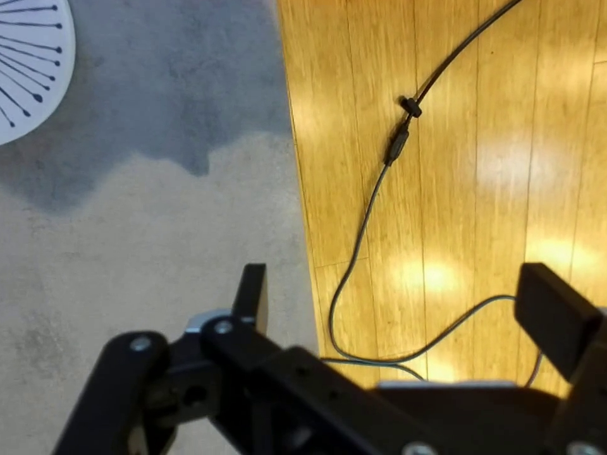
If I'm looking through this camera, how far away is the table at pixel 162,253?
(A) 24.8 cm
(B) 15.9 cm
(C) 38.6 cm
A
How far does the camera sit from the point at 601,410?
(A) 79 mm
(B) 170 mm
A
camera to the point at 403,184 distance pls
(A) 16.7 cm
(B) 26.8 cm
B
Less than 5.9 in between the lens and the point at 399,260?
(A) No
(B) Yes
A
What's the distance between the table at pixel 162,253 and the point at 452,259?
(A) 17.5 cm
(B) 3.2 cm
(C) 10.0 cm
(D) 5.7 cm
A
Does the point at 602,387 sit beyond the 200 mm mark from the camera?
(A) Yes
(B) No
B
